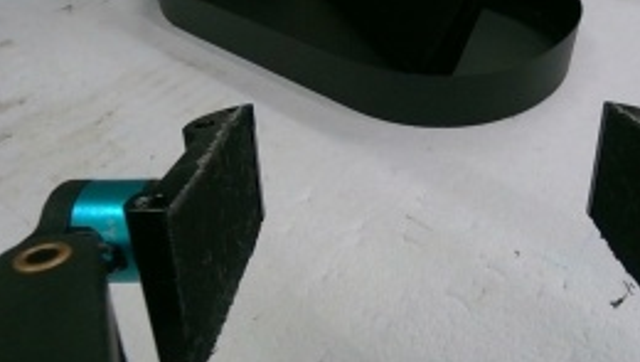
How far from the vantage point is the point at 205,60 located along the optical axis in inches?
12.66

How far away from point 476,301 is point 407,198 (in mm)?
56

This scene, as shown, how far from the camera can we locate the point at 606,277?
18.4 centimetres

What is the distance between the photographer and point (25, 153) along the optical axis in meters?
0.274

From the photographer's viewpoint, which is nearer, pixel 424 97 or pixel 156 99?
pixel 424 97

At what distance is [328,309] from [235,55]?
0.184 meters

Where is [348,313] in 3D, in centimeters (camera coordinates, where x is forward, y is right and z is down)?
(18.7, 1.0, 4.6)

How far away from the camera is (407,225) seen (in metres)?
0.213

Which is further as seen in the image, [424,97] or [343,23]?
[343,23]

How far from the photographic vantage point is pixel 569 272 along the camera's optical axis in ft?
0.614

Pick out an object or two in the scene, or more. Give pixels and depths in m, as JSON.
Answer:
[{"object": "tray", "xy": [478, 84], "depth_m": 0.236}]

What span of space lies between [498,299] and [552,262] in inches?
1.09

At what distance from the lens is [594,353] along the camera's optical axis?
0.165 metres

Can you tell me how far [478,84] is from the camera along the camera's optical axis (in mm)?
236

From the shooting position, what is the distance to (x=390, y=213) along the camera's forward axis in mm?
219

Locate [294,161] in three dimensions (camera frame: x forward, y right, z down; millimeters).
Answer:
(249, -11, -9)

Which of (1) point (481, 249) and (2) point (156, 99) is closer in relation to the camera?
(1) point (481, 249)

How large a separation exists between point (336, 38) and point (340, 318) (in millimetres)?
191
